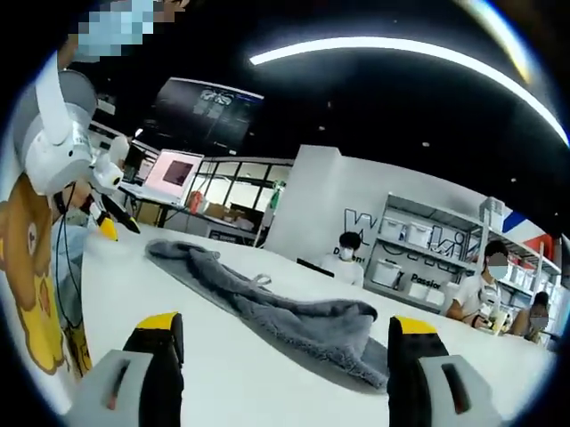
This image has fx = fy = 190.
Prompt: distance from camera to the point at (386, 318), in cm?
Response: approximately 53.2 cm

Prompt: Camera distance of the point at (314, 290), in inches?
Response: approximately 26.8 in

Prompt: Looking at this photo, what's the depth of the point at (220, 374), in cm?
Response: approximately 14.4 cm

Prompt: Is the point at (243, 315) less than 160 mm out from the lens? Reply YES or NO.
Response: NO

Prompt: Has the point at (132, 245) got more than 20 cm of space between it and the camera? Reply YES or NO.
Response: YES

